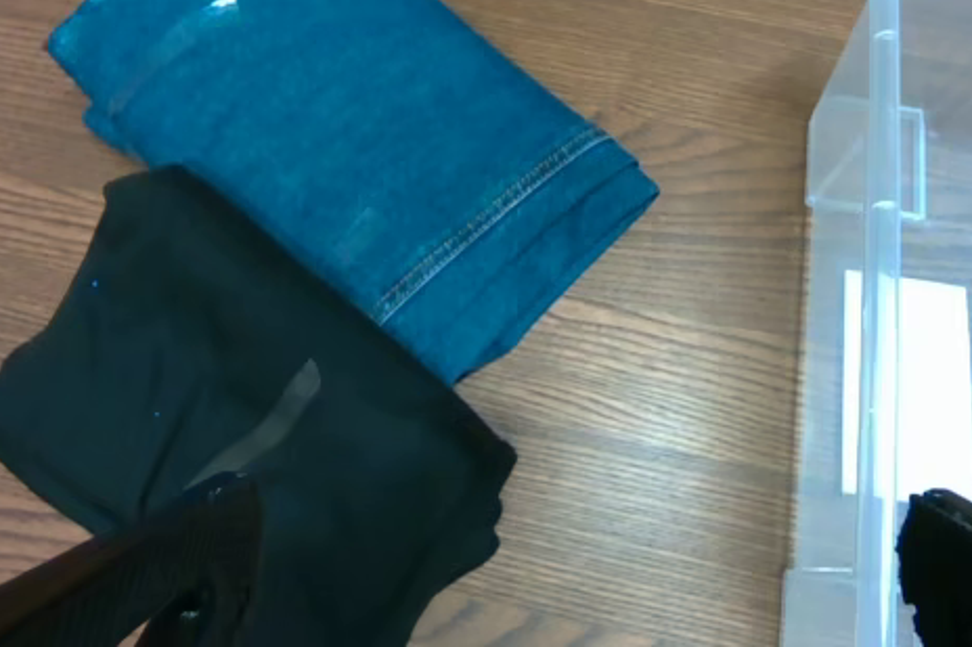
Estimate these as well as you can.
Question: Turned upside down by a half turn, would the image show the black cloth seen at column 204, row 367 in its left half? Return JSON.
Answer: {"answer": "no"}

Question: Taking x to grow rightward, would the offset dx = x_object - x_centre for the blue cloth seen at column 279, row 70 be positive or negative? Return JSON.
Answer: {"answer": "negative"}

